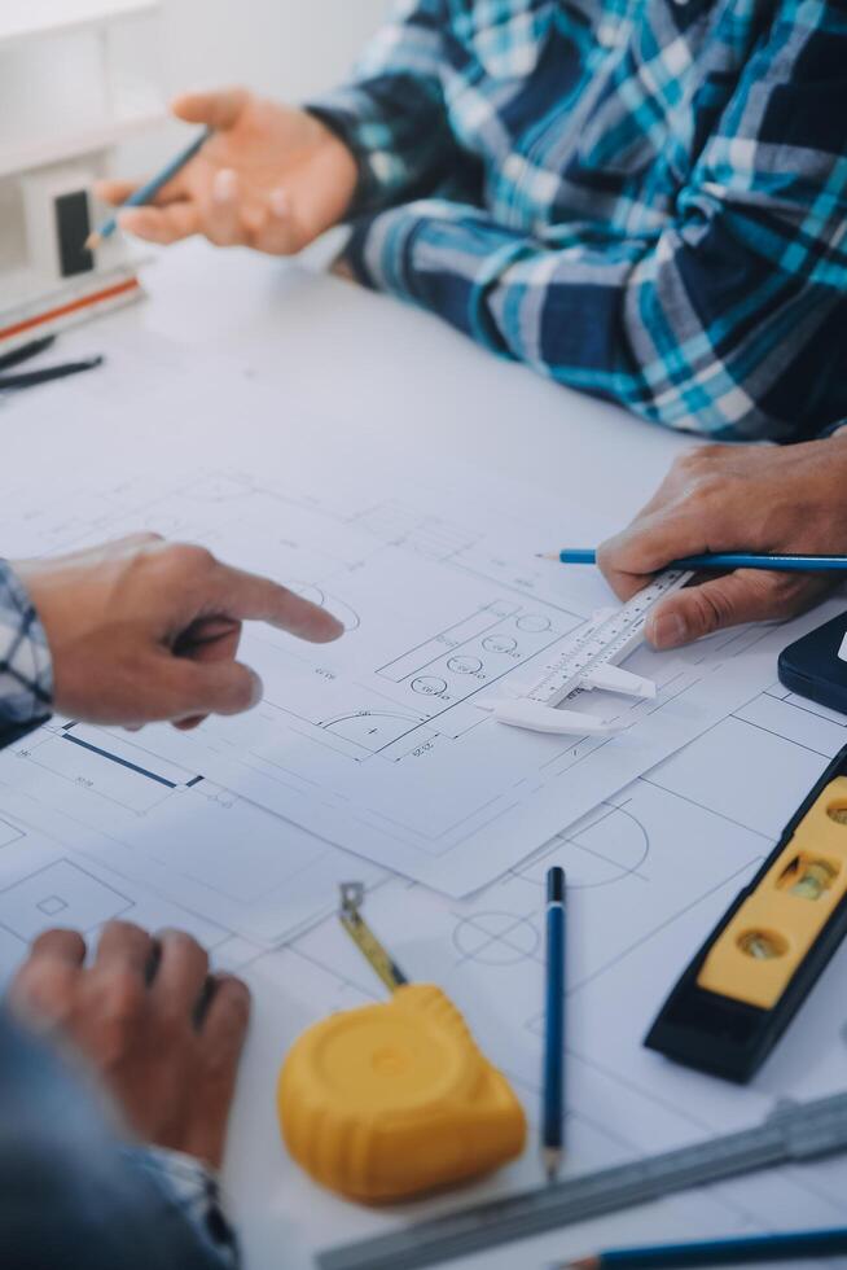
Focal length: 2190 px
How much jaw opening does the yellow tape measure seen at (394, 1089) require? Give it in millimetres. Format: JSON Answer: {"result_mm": 71}
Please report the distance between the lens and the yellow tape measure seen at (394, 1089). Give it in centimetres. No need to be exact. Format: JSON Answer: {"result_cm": 74}
